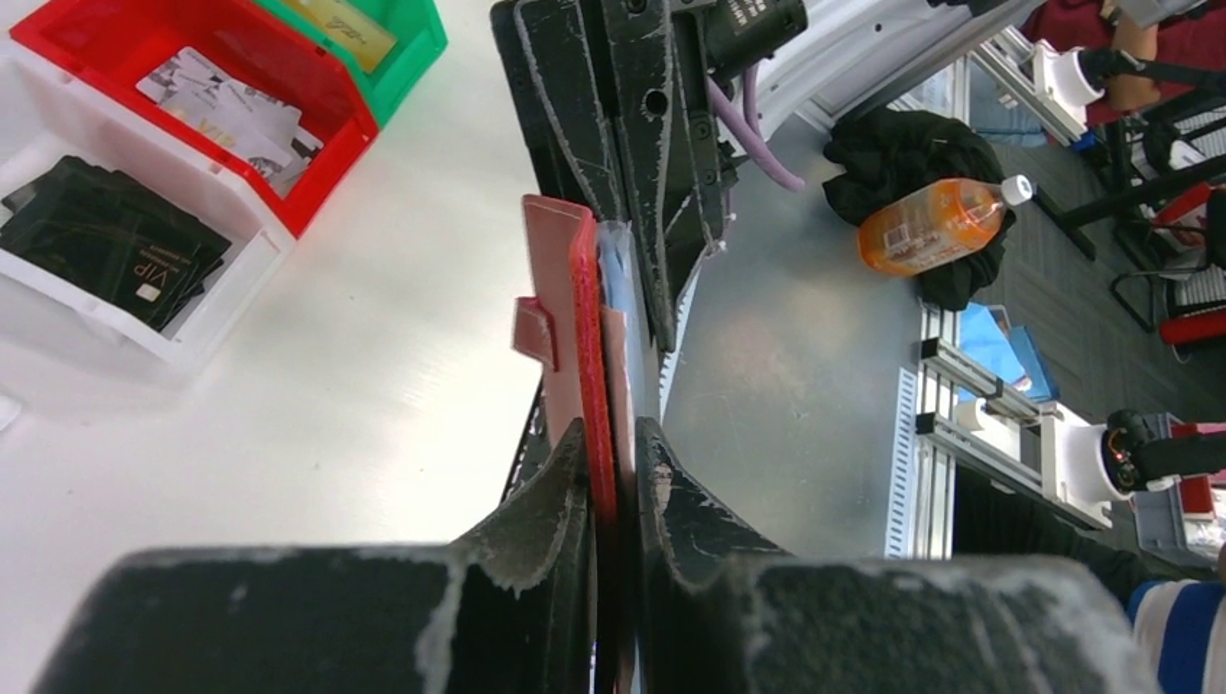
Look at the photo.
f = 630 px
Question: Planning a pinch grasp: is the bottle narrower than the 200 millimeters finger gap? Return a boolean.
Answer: true

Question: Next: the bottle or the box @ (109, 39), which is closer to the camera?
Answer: box

